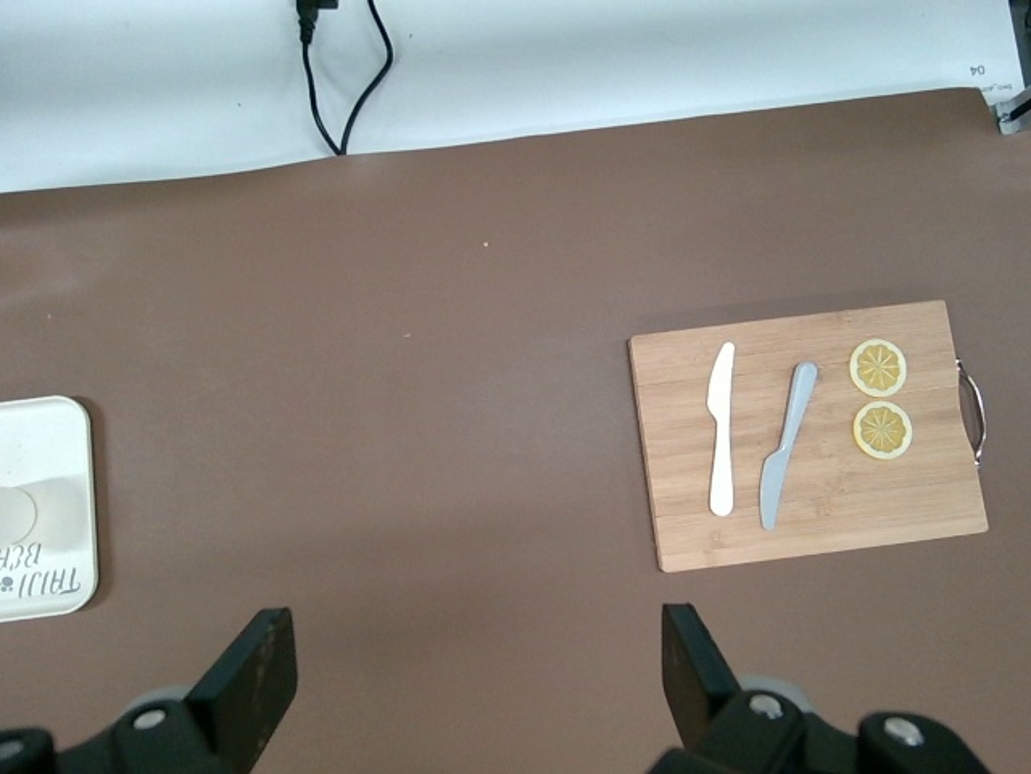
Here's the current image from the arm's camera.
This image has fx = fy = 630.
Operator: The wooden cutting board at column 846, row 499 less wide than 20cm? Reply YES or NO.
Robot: NO
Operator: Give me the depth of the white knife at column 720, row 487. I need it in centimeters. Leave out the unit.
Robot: 61.7
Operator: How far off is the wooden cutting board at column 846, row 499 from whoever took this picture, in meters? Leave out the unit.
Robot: 0.616
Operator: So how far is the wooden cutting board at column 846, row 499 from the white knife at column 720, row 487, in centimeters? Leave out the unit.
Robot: 12.6
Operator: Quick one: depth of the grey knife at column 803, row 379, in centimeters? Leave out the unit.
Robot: 62.3
